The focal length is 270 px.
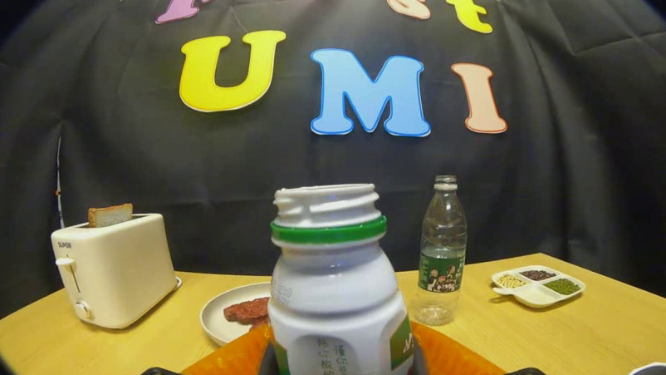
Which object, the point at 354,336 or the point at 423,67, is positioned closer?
the point at 354,336

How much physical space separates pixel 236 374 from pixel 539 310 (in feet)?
1.311

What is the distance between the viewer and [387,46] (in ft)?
2.395

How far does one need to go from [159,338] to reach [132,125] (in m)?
0.660

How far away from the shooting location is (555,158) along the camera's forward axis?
0.707 m

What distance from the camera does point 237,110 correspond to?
2.155 ft

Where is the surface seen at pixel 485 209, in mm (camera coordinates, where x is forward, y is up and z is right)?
(745, -69, 468)

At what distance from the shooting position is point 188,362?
0.193m

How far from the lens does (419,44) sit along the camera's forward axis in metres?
0.745

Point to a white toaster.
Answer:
(113, 267)

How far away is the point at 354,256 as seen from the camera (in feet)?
0.280

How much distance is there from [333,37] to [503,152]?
0.676 m

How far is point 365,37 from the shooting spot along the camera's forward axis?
2.371 ft

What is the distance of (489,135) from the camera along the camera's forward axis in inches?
29.77

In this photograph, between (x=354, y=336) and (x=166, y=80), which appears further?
(x=166, y=80)

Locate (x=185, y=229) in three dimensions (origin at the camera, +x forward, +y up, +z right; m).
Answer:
(0.617, -0.113, -0.378)

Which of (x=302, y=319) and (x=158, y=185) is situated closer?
(x=302, y=319)

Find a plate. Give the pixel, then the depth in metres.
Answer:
[217,321], 0.261 metres

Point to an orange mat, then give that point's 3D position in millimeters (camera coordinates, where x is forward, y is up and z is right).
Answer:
[453,358], at (81, -78, 48)

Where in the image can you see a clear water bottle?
(443, 250)

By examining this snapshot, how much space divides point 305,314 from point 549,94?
112.7 centimetres

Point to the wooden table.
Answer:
(607,337)
